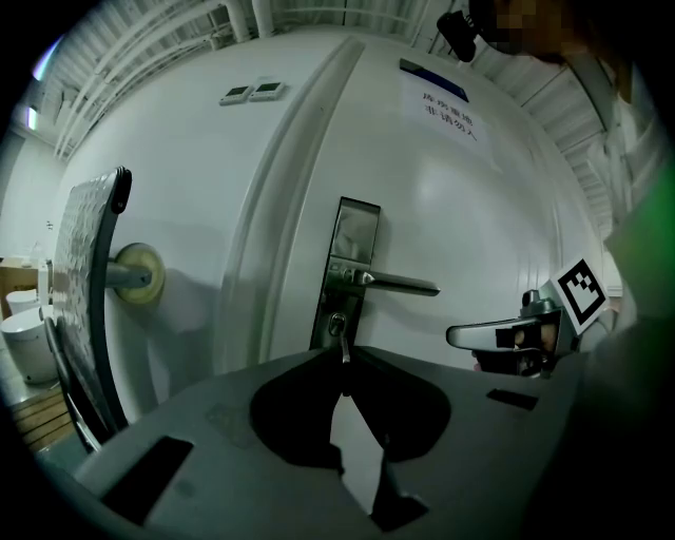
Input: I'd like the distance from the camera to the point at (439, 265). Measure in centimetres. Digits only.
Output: 26.0
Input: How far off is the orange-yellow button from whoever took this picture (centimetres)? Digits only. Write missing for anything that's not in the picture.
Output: missing
